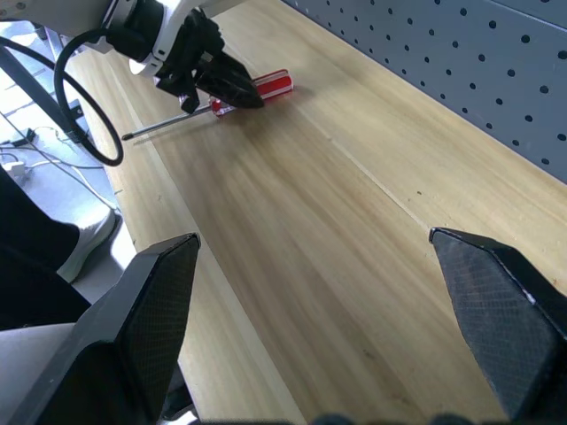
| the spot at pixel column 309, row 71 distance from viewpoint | 38.1 centimeters. |
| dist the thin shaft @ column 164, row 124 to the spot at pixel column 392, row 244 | 27.0 centimeters. |
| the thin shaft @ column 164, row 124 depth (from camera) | 37.7 centimeters. |
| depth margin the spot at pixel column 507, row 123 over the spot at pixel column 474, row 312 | 18.2 centimeters. |
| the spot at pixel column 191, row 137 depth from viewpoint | 36.4 centimeters. |
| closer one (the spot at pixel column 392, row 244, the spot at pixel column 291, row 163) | The spot at pixel column 392, row 244. |
